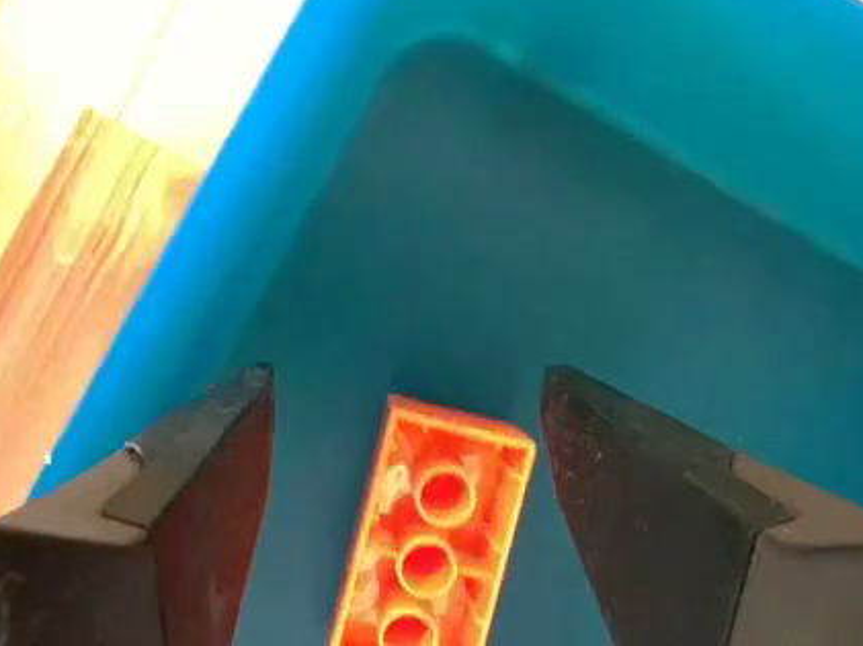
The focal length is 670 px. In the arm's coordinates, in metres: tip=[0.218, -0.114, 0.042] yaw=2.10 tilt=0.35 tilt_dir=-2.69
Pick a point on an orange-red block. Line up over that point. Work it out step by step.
Orange-red block: pixel (451, 464)
Going straight down, the gripper lands at: (394, 359)
Gap right in the image ≈ 0.010 m
Gap up in the image ≈ -0.020 m
Image right, in the arm's axes = (cos(yaw), sin(yaw)) = (cos(2.10), sin(2.10)) = (-0.505, 0.863)
Image up, in the arm's axes = (-sin(yaw), cos(yaw)) = (-0.863, -0.505)
Move = gap right × image right + gap up × image up = 0.010 × (-0.505, 0.863) + (-0.020) × (-0.863, -0.505) = (0.012, 0.019) m
New position = tip + move = (0.218, -0.114) + (0.012, 0.019) = (0.230, -0.095) m
Length of the move = √(0.012² + 0.019²) = 0.022 m
Lined up to begin with (within 0.02 m)? 0.022 ≥ 0.02, so no
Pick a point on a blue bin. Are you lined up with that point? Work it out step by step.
Blue bin: pixel (603, 156)
Going straight down, the gripper lands at: (394, 359)
Gap right in the image ≈ 0.053 m
Gap up in the image ≈ 0.050 m
Image right, in the arm's axes = (cos(yaw), sin(yaw)) = (cos(2.10), sin(2.10)) = (-0.505, 0.863)
Image up, in the arm's axes = (-sin(yaw), cos(yaw)) = (-0.863, -0.505)
Move = gap right × image right + gap up × image up = 0.053 × (-0.505, 0.863) + 0.050 × (-0.863, -0.505) = (-0.070, 0.020) m
New position = tip + move = (0.218, -0.114) + (-0.070, 0.020) = (0.148, -0.094) m
Length of the move = √((-0.070)² + 0.020²) = 0.073 m
Lined up (within 0.02 m)? 0.073 ≥ 0.02, so no
